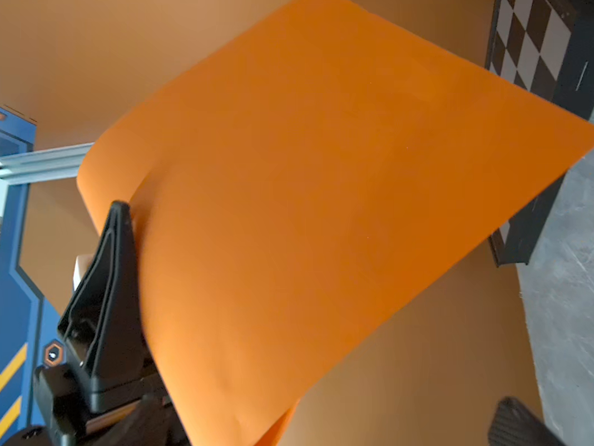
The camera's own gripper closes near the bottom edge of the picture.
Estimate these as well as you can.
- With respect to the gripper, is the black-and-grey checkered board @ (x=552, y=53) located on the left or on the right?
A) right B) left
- A
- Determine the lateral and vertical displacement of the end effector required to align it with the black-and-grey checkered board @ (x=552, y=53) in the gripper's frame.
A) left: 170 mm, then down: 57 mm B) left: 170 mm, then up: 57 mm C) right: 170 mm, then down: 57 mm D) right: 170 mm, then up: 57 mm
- D
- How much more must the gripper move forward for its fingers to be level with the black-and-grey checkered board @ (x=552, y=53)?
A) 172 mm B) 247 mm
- B
